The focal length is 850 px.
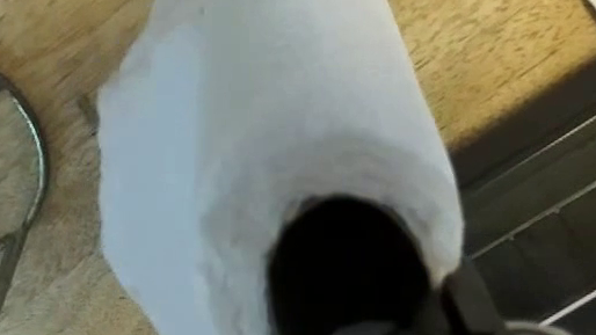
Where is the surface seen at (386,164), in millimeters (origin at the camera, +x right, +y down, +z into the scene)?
(16, -1, 157)

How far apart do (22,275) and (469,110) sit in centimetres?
26.9

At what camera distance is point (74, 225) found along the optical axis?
47.5 centimetres

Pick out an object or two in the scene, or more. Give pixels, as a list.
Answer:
- loose sheet [152,225]

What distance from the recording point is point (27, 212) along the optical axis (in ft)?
1.54

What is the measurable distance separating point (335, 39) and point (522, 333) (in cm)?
7.9

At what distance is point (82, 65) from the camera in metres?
0.44

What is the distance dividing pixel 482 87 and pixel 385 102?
308mm

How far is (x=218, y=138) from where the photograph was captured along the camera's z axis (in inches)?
6.77

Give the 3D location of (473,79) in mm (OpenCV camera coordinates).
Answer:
(93, -47, 460)

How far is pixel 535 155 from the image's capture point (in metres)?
0.43

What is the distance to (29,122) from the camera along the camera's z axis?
1.453 ft

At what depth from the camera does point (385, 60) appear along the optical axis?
0.18m

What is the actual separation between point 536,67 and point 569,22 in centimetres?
2.8

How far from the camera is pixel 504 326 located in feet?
0.44
